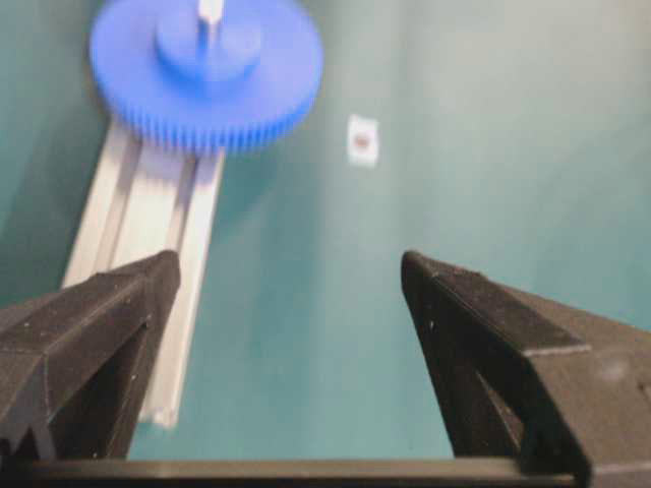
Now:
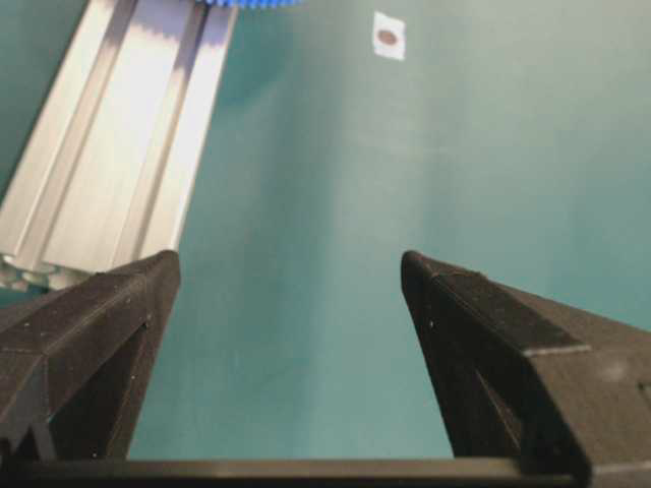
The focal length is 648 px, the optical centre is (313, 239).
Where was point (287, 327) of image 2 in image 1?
[285, 426]
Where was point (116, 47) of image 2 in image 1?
[125, 195]
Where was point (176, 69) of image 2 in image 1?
[177, 206]
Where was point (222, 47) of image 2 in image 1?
[213, 184]
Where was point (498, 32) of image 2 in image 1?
[465, 116]
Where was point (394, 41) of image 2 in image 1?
[368, 142]
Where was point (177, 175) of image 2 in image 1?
[183, 305]
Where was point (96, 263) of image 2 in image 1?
hidden
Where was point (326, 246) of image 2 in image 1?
[314, 348]
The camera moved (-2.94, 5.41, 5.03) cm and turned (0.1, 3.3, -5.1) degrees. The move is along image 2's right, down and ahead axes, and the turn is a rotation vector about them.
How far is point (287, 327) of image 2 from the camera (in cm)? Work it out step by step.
In image 1: (285, 426)
Lens distortion: small
Without the rotation = (285, 426) rotated by (-0.1, -3.3, 5.1) degrees = (231, 423)
Disparity in y = 423 - 327 = 96 px
Pixels from centre = 423 - 239 = 184 px
Depth = (focal length × move down - pixels from centre × move ahead) / disparity = (648 × 5.41 - 184 × 5.03) / 96 = (3505.68 - 925.52) / 96 = 2580.16 / 96 = 26.9 cm
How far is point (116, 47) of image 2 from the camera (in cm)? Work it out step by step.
In image 1: (125, 195)
Lens distortion: small
Without the rotation = (125, 195) rotated by (-0.1, -3.3, 5.1) degrees = (89, 177)
Disparity in y = 177 - 47 = 130 px
Pixels from centre = 177 - 239 = -62 px
Depth = (focal length × move down - pixels from centre × move ahead) / disparity = (648 × 5.41 - (-62) × 5.03) / 130 = (3505.68 - (-311.86)) / 130 = 3817.54 / 130 = 29.4 cm
